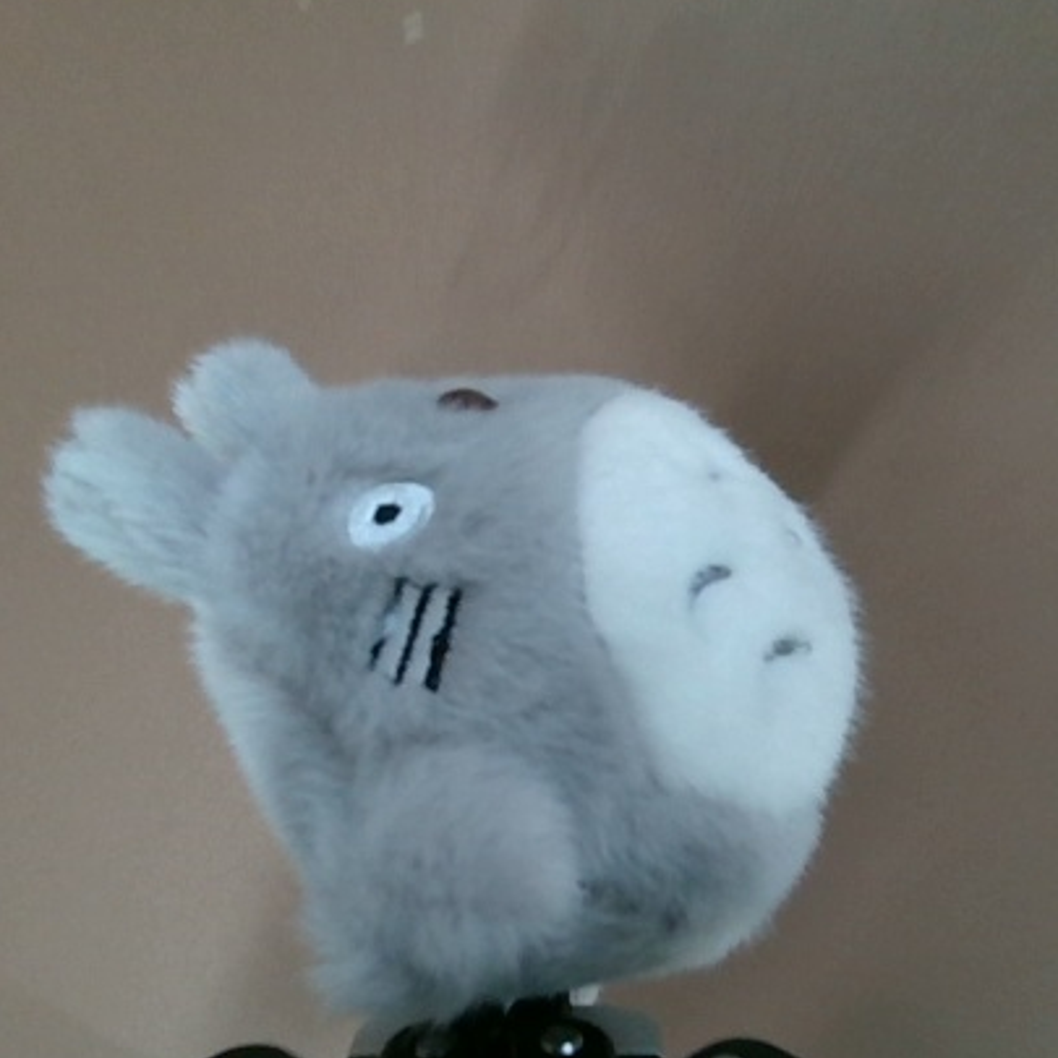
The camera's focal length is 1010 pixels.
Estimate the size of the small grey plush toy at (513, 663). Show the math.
Actual size: about 8.8 cm
Opposite edges: (354, 387), (688, 966)
Apparent size = sqrt((688 - 354)^2 + (966 - 387)^2) = 668 px
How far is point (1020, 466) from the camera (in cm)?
23.2
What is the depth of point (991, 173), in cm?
20.8
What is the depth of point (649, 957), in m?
0.12
